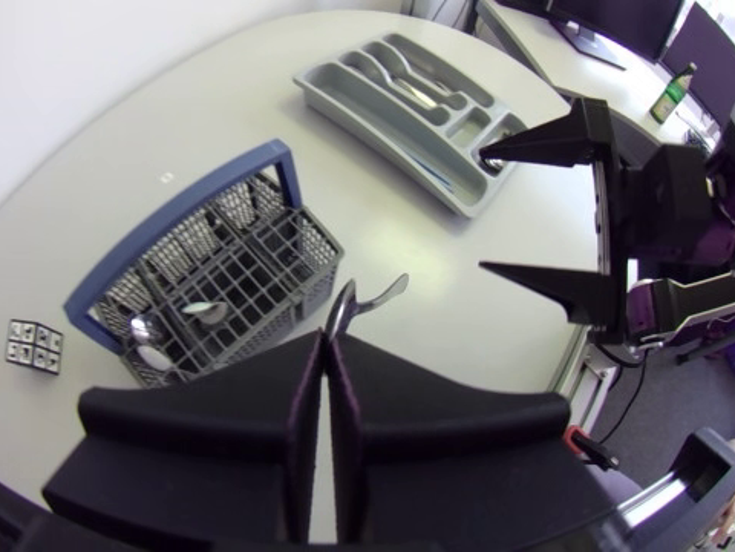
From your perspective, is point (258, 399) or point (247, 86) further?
point (247, 86)

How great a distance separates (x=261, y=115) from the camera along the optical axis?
20.29 inches

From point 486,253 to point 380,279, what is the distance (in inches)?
6.44

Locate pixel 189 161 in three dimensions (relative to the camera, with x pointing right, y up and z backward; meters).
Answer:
(-0.271, 0.174, -0.461)

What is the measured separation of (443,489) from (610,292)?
18.5 centimetres

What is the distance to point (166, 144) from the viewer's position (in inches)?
18.38

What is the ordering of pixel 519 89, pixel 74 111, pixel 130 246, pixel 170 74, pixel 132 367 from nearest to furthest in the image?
pixel 130 246
pixel 132 367
pixel 74 111
pixel 170 74
pixel 519 89

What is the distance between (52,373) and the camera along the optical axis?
301 mm

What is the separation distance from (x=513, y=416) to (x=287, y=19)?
903mm

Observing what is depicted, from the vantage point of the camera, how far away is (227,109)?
51.1 centimetres

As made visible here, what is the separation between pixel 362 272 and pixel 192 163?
12.13 inches

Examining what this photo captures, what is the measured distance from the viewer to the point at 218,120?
500mm

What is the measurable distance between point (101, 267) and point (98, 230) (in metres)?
0.316

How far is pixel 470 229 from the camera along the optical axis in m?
0.491

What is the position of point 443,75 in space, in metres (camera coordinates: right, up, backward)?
(0.162, 0.390, -0.598)

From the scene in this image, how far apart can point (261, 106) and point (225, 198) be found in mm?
302

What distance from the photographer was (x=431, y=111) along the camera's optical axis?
0.538m

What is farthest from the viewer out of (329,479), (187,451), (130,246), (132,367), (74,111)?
(74,111)

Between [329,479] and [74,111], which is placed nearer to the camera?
[329,479]

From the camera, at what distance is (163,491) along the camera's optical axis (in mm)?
31

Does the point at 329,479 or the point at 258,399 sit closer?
the point at 258,399

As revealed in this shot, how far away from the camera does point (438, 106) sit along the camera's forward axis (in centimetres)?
52.6

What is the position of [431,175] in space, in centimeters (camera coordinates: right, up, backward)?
(9.0, 13.7, -46.3)
